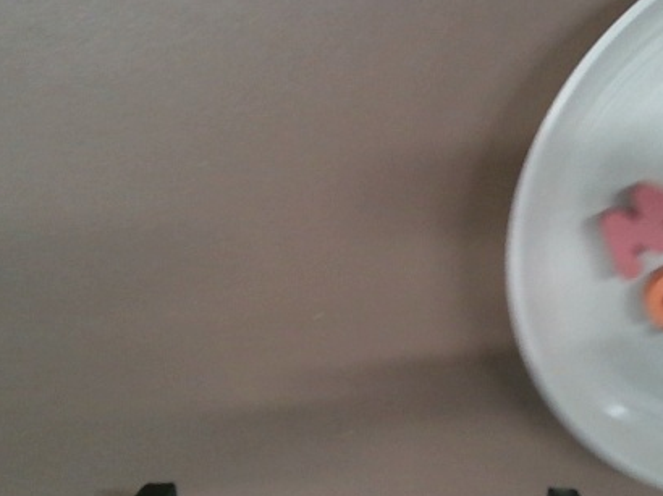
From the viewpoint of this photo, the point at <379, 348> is 24.3 cm away.
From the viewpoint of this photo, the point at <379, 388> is 24.8 cm away.
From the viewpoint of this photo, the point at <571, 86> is 18.1 cm away.
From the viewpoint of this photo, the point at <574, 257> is 21.5 cm away.
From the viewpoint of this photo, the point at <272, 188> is 23.1 cm away.
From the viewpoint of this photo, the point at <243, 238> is 23.8 cm away.
